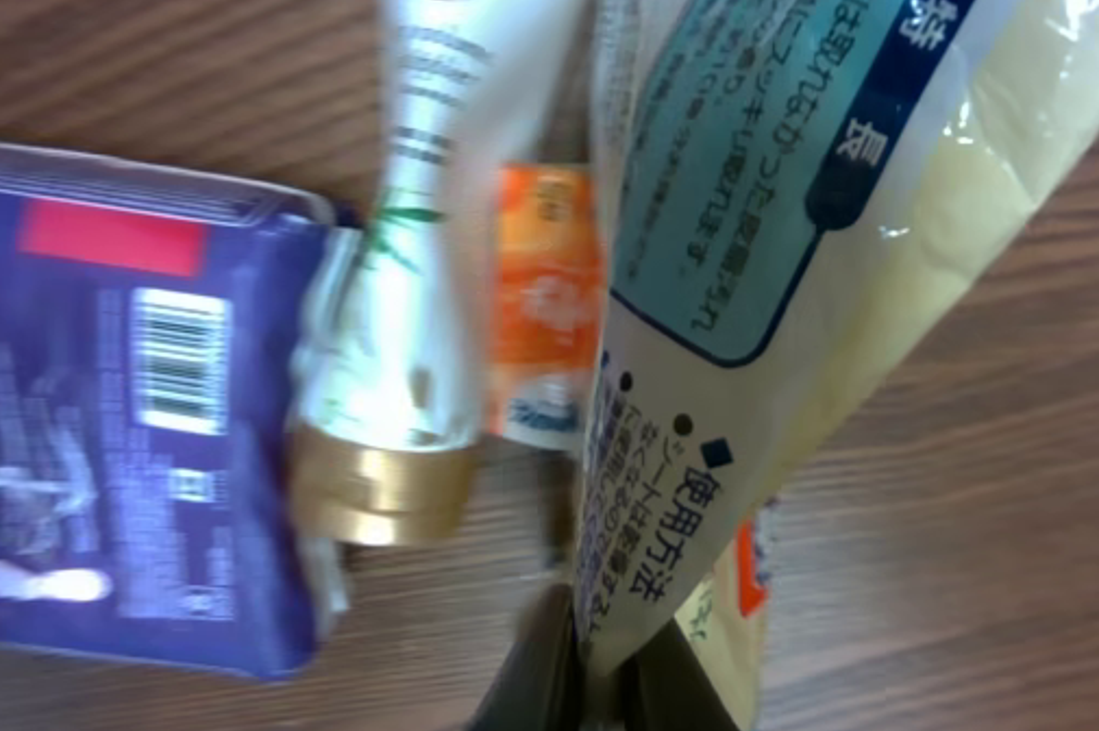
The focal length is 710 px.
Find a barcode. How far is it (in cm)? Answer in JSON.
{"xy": [179, 318], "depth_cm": 15.6}
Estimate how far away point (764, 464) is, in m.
0.073
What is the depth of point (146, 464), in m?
0.167
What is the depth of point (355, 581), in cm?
24.0
